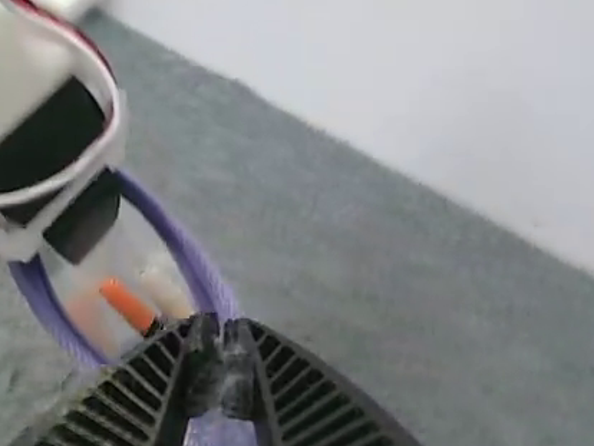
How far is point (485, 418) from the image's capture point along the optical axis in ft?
1.248

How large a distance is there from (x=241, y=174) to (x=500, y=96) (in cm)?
20.0

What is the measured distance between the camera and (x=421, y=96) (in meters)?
0.515

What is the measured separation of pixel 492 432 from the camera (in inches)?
14.78

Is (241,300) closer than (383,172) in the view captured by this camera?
Yes

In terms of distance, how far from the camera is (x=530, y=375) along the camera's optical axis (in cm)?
40.8

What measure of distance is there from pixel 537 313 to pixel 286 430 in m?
0.389

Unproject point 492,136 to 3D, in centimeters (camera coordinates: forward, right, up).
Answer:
(50.1, 15.0, 6.6)

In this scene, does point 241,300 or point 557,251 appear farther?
point 557,251

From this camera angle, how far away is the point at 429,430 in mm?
367

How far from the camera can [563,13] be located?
0.432 meters

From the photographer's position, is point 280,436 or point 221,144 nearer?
point 280,436

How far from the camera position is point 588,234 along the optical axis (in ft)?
1.646

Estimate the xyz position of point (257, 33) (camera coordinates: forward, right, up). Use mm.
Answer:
(565, -35, 167)

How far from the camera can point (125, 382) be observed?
0.348 feet

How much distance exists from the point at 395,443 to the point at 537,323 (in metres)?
0.380

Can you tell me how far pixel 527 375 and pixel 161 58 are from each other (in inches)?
15.30

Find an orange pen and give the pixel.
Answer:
(126, 306)
